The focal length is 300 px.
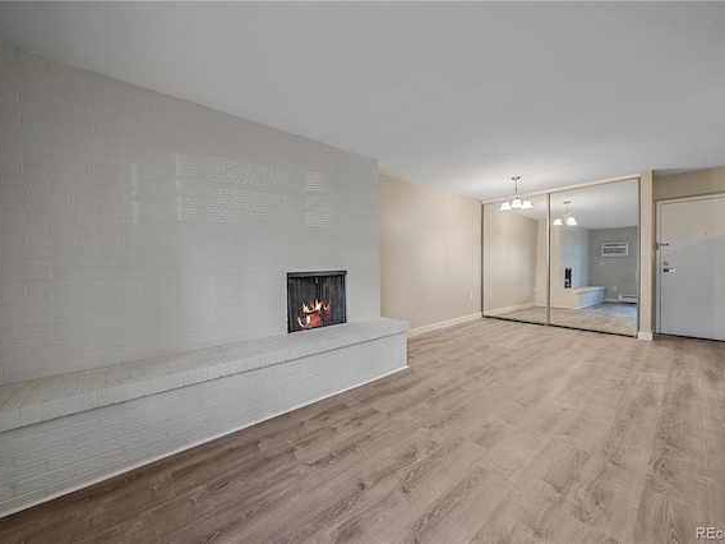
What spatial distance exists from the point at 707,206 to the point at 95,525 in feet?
23.7

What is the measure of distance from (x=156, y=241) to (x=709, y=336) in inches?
278

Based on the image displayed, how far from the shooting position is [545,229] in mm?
5539

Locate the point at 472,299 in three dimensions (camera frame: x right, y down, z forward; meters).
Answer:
(2.28, 0.57, 6.08)

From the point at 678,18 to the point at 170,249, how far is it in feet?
11.5

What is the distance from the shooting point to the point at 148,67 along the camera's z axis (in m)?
2.04

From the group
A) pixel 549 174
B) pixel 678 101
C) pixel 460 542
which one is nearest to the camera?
pixel 460 542

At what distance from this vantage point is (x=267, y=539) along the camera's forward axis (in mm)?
1345

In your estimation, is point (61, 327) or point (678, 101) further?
point (678, 101)

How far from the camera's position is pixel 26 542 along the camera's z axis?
1378mm

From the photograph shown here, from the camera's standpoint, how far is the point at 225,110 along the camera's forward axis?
261 centimetres

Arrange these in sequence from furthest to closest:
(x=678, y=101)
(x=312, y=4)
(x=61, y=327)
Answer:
(x=678, y=101) → (x=61, y=327) → (x=312, y=4)

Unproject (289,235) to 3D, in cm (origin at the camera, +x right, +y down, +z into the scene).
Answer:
(-73, -36, 301)

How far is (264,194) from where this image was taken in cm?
285

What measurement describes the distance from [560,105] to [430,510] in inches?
120

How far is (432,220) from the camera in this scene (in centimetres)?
518

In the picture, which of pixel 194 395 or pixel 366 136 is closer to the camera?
pixel 194 395

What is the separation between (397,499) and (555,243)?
17.7 ft

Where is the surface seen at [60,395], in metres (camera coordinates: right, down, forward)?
(-1.65, 0.67, 1.68)

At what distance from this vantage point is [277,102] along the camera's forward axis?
8.12 feet

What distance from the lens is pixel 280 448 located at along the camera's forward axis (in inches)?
79.4

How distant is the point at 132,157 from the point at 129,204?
0.35 meters

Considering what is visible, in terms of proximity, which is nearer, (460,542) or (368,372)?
(460,542)
